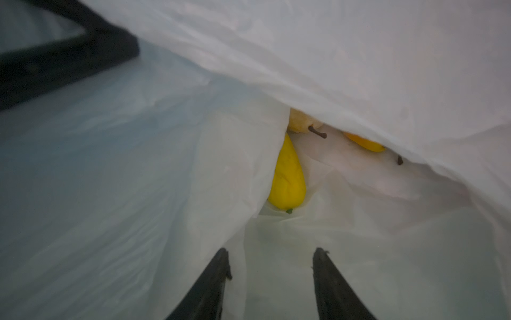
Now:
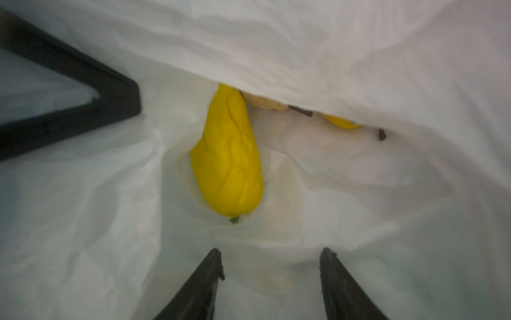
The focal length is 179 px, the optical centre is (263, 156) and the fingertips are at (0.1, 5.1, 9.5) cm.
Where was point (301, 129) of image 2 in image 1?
[340, 151]
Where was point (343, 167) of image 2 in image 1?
[373, 182]
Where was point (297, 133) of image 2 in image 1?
[337, 154]
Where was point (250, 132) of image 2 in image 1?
[293, 148]
